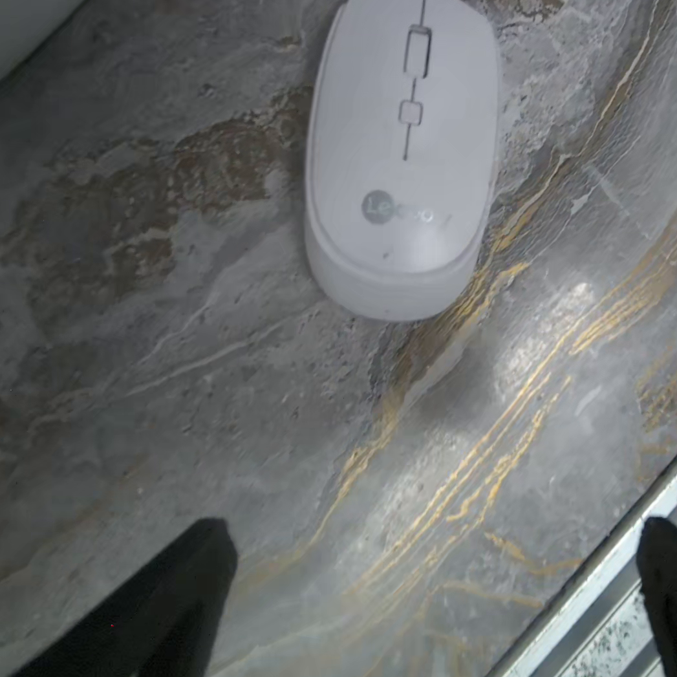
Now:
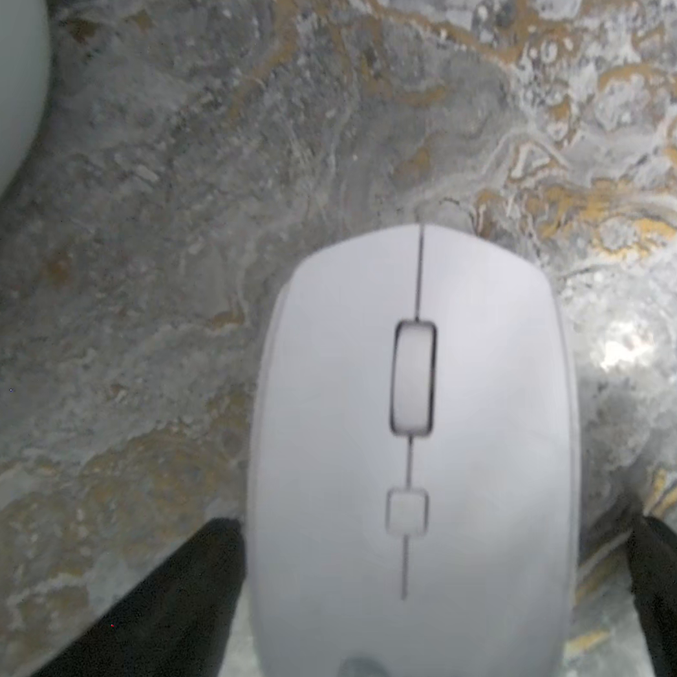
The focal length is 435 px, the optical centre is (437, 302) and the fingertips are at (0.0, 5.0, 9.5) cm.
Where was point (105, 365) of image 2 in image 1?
[200, 70]
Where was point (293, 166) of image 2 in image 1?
out of view
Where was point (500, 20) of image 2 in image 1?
out of view
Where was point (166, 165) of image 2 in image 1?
out of view
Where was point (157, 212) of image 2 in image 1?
out of view
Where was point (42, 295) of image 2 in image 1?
[157, 16]
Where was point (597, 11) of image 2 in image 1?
out of view
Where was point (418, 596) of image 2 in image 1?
[413, 159]
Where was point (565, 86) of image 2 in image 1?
out of view
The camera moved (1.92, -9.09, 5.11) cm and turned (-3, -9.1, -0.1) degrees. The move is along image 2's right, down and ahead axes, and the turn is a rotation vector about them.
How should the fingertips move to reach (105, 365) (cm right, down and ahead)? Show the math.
Match in image 1: (200, 70)
Lens distortion: small, but non-square pixels can throw off triangulation
Estimated depth ≈ 9.5 cm
Right of the camera = (x − centre x) × depth / focal length = (105 − 437) × 9.5 / 435 = -7.3 cm
Down from the camera = (y − centre y) × depth / focal length = (365 − 302) × 9.5 / 435 = 1.4 cm
Offset = (right, down, depth) − fingertips = (-7.3, 1.4, 9.5) − (0.0, 5.0, 9.5) = (-7.3, -3.6, 0.0) cm
Would the fingertips close on that exact spot? no
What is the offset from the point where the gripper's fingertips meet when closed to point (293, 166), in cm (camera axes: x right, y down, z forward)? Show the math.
Match in image 1: out of view, so can't triangulate
Estimated depth ≈ 8.8 cm
Right of the camera = (x − centre x) × depth / focal length = (293 − 437) × 8.8 / 435 = -2.9 cm
Down from the camera = (y − centre y) × depth / focal length = (166 − 302) × 8.8 / 435 = -2.8 cm
Offset = (right, down, depth) − fingertips = (-2.9, -2.8, 8.8) − (0.0, 5.0, 9.5) = (-2.9, -7.8, -0.7) cm
Would the fingertips close on that exact spot? no
